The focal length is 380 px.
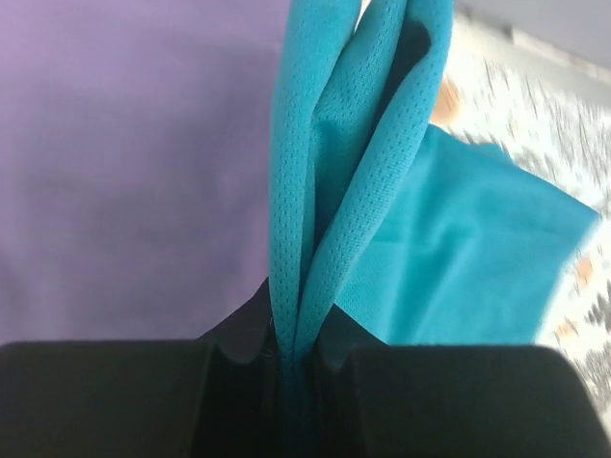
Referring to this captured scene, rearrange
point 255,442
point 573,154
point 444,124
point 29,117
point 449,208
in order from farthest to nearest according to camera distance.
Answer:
point 573,154, point 444,124, point 449,208, point 29,117, point 255,442

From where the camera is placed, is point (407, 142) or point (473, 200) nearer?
point (407, 142)

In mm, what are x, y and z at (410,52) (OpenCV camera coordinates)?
(27, -46, 98)

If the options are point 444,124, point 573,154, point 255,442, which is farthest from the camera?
point 573,154

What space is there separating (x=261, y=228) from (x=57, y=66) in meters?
0.113

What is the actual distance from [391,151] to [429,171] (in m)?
0.121

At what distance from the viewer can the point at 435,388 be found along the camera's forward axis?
0.031 metres

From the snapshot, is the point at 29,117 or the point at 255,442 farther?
the point at 29,117

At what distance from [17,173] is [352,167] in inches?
5.81

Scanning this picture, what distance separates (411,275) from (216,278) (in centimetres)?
9.9

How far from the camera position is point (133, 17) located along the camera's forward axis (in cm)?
16.5

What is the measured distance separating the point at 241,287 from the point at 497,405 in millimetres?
162

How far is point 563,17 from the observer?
0.759 ft

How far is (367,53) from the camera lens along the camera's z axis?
0.307 ft

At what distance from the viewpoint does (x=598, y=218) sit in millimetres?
261

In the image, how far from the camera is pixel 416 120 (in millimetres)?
88

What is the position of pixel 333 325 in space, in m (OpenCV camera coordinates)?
(0.007, 0.023, 0.089)

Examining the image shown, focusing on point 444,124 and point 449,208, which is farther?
point 444,124

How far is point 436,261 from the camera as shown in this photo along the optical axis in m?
0.201

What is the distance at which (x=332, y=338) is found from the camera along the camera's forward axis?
0.080m

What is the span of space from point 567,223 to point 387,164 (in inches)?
8.38

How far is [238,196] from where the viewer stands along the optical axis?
0.182 metres

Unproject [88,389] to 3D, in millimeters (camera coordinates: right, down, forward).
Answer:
(-18, 13, 30)
